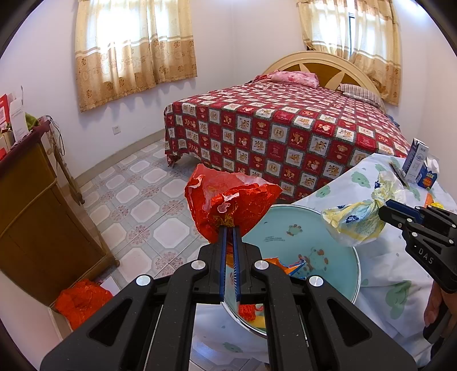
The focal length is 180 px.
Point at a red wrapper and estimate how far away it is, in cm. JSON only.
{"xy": [219, 197], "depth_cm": 11.3}
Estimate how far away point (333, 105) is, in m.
1.00
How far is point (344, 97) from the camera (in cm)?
148.3
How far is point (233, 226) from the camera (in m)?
0.11
